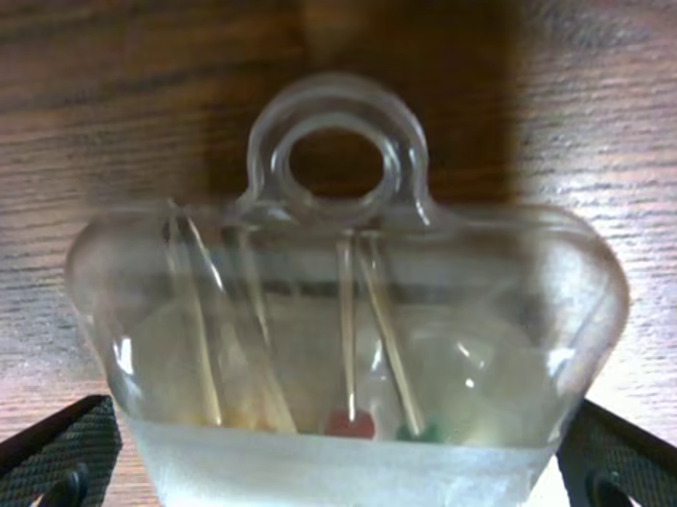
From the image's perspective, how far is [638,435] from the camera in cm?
7.4

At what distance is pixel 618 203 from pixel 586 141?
0.01 meters

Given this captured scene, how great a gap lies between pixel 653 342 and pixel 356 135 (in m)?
0.08

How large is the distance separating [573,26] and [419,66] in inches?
0.91

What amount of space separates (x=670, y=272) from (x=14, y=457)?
0.390 feet

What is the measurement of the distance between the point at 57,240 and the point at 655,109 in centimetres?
10.9

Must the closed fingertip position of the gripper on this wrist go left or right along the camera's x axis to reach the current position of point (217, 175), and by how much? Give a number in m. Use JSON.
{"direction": "left", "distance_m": 0.020}

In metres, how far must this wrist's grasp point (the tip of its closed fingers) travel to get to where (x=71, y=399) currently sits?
0.07

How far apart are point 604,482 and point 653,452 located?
15 millimetres

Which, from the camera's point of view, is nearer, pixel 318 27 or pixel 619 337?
pixel 318 27

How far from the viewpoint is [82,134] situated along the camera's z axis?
3.01 inches

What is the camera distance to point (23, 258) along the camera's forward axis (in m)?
0.09

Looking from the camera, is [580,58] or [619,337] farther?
[619,337]

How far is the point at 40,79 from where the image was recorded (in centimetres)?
7.2

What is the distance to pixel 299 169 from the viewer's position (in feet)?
0.26

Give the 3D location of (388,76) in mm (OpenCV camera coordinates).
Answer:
(8, -28, 72)

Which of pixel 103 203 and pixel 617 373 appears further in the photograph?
pixel 617 373

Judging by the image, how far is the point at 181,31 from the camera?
68mm

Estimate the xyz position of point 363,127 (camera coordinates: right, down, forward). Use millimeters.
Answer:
(4, -21, 75)

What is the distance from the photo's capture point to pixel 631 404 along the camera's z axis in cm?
11.0

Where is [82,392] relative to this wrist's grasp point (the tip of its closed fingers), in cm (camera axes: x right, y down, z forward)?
(-6.0, -0.1, 1.4)

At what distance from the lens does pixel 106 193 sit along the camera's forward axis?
3.24 inches

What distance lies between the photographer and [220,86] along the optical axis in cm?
7.3

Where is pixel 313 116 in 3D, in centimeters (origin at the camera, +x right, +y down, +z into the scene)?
(-0.4, -2.2, 7.4)
